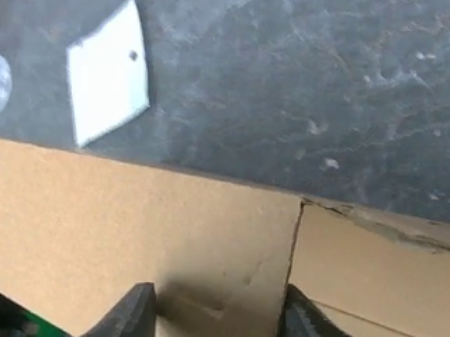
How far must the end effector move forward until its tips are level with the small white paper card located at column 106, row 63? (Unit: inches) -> 12.9 inches
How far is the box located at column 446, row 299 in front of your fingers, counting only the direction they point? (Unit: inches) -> 2.4 inches
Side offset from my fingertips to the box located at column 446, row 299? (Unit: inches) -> right by 4.5 inches
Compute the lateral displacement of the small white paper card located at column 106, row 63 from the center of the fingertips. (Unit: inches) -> left by 3.6 inches
